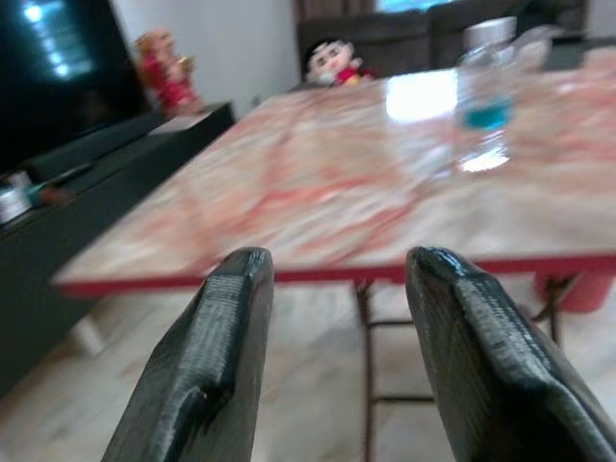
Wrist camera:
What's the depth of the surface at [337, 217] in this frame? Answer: 37 centimeters
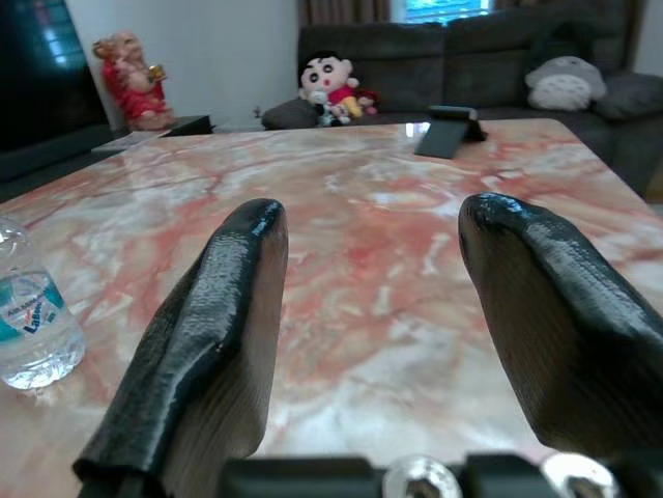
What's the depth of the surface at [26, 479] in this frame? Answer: 22 centimeters
